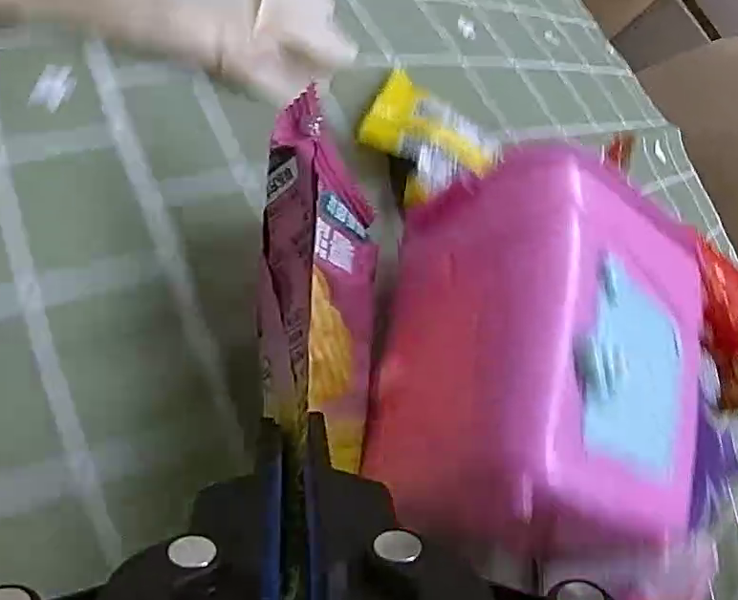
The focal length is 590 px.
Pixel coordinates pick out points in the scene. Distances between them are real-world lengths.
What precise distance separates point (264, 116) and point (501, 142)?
122mm

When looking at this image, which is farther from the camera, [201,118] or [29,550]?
[201,118]

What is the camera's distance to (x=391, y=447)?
4.98 inches

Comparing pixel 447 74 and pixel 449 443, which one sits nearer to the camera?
pixel 449 443

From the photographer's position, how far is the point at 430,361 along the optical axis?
0.426 feet

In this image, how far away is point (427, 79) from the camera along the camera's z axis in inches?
10.09

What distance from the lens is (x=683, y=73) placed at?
67.9cm

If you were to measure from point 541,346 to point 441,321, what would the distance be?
0.029m

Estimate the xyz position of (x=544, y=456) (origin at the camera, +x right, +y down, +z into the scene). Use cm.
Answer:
(3.3, 2.9, 10.4)

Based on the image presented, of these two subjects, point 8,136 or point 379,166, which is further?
point 379,166

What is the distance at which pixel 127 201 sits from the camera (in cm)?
15.5

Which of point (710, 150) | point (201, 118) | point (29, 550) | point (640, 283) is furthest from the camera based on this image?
point (710, 150)

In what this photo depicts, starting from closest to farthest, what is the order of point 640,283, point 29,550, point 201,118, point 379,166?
point 29,550 → point 640,283 → point 201,118 → point 379,166

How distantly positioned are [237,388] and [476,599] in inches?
3.86

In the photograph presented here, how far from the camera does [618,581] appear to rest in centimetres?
11.6

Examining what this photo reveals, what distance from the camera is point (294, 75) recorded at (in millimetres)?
206

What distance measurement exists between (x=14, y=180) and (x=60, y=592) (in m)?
0.110

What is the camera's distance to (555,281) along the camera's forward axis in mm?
119

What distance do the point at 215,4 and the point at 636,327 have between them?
0.163 meters

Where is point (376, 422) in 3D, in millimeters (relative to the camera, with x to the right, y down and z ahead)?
(2, 29, 136)

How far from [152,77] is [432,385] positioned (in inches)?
5.34

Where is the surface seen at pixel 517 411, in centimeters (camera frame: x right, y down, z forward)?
(2.8, 2.0, 10.6)

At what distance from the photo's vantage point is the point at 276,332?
125 mm
